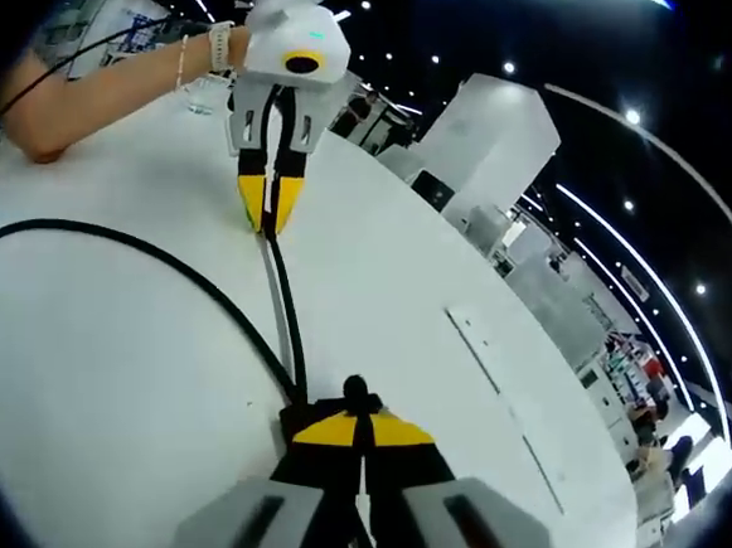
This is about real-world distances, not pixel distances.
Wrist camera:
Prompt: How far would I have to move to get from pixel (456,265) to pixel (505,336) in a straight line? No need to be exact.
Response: 0.20 m.

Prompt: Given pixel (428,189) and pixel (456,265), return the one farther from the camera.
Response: Pixel (428,189).

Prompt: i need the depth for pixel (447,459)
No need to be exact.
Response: 0.13 m.

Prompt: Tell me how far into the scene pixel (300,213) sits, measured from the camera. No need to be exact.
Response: 0.29 m.

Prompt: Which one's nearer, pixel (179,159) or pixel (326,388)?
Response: Pixel (326,388).

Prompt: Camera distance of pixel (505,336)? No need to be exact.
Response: 0.38 m.

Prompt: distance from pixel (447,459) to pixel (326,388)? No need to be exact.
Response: 0.09 m.

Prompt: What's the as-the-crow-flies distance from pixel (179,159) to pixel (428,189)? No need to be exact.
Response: 2.57 m.

